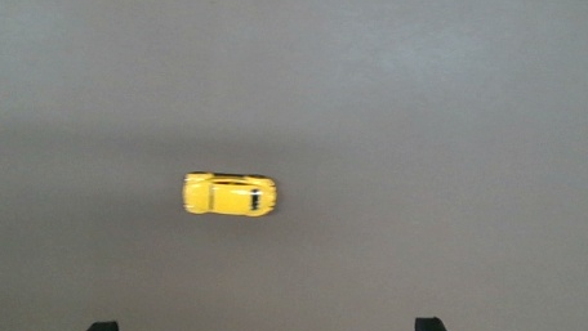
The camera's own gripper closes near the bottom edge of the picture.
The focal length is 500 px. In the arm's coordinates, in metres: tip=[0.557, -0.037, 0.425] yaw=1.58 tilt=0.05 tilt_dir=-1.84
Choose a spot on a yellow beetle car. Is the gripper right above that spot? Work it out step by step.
Yellow beetle car: at (231, 196)
Going straight down, the gripper lands at: (306, 157)
Gap right in the picture: about -0.084 m
Gap up in the picture: about -0.039 m
Picture right, in the arm's axes = (cos(yaw), sin(yaw)) = (cos(1.58), sin(1.58)) = (-0.009, 1.000)
Picture up, in the arm's axes = (-sin(yaw), cos(yaw)) = (-1.000, -0.009)
Move = gap right * picture right + gap up * picture up = -0.084 * (-0.009, 1.000) + (-0.039) * (-1.000, -0.009) = (0.040, -0.084) m
Goal = tip + move = (0.557, -0.037) + (0.040, -0.084) = (0.597, -0.121) m
Length of the move = sqrt(0.040^2 + (-0.084)^2) = 0.093 m
Lined up (within 0.02 m)? 0.093 >= 0.02, so no
